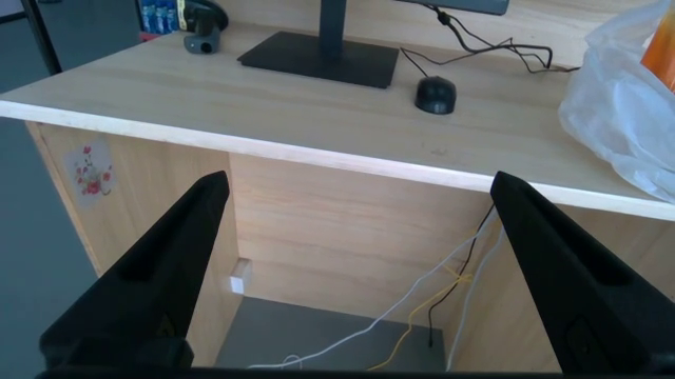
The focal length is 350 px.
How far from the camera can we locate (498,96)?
495mm

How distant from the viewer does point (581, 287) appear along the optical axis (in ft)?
0.265

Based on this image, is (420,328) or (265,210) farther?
(420,328)

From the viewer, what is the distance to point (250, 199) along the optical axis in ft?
3.084

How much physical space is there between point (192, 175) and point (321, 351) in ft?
2.313

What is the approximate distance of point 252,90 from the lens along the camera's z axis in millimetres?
422

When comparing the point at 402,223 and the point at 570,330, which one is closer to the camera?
the point at 570,330

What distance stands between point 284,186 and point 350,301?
1.603 ft

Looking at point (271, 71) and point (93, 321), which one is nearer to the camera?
point (93, 321)

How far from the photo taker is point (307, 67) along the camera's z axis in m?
0.484

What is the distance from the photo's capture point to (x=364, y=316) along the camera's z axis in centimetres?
117.8

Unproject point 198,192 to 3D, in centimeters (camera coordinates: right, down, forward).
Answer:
(-4.5, -0.2, 11.2)

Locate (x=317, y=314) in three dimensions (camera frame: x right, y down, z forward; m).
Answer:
(-0.059, 0.397, 1.162)

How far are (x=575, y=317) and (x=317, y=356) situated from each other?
1.109 meters

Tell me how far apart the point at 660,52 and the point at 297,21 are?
55.1 cm

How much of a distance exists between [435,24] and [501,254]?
21.23 inches

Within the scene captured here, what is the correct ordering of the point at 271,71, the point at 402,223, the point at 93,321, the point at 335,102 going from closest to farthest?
1. the point at 93,321
2. the point at 335,102
3. the point at 271,71
4. the point at 402,223

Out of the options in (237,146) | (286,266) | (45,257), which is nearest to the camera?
(237,146)

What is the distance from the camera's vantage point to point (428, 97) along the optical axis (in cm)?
42.2

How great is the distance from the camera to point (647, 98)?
1.039 feet

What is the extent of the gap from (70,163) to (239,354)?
0.808 metres

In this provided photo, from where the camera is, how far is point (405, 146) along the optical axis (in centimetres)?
35.3

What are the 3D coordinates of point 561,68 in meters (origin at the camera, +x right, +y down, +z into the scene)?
(0.427, -0.243, 0.638)
